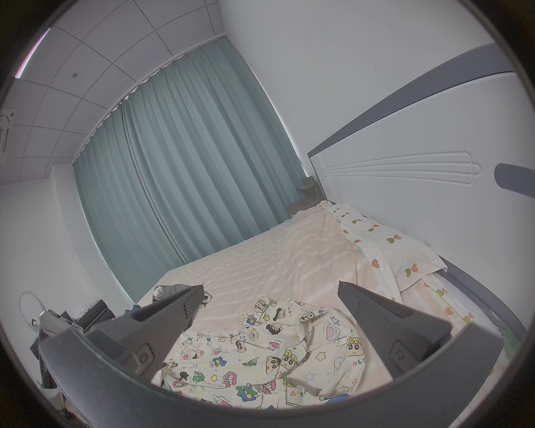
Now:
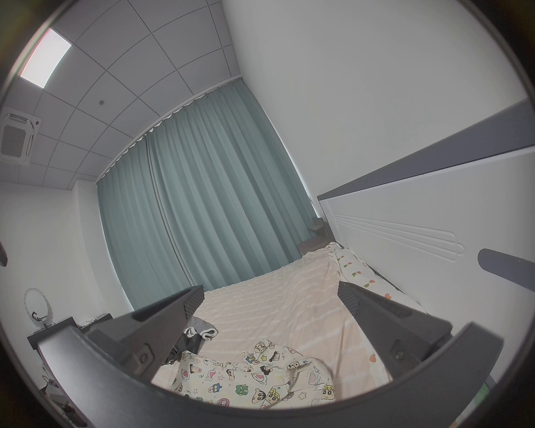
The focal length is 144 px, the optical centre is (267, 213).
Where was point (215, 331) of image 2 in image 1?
[208, 296]
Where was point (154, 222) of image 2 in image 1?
[134, 194]
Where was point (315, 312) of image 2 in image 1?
[319, 259]
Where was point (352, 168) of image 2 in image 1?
[353, 106]
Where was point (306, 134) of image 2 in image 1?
[299, 82]
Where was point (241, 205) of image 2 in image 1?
[226, 166]
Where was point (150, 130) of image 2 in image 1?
[126, 98]
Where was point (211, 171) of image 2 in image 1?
[193, 132]
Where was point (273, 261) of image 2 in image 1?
[262, 223]
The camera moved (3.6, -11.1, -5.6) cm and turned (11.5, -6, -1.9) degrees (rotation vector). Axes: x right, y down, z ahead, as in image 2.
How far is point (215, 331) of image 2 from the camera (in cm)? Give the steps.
Match in image 1: (208, 296)
Lens distortion: too large to triangulate
Depth by eye ≈ 64.4 cm
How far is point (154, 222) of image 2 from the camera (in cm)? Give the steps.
Match in image 1: (134, 194)
Lens distortion: too large to triangulate
Depth by eye ≈ 163.5 cm
